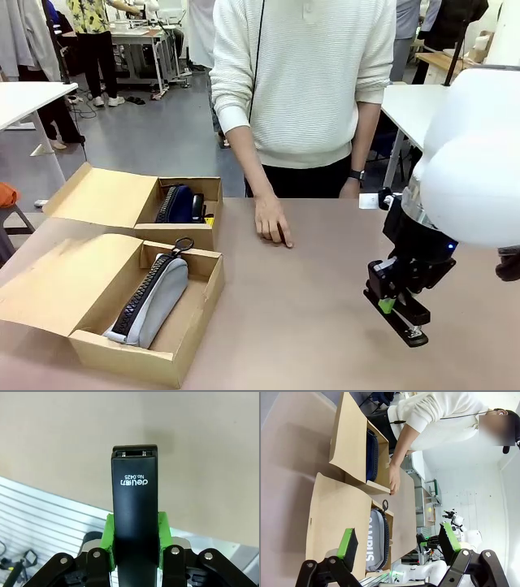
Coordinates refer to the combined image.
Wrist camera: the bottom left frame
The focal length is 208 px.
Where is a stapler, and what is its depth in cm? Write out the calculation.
Location: (135, 500)
Endpoints: (114, 523), (157, 522)
Size in the image = sqrt((157 - 114)^2 + (523 - 522)^2) = 43 px
Real size: about 2.6 cm
Distance from the camera = focal length * real size / size in the image = 208 * 2.6 / 43 = 12.6 cm
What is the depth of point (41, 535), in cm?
54.9
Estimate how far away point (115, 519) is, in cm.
12.3
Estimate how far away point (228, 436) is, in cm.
24.0
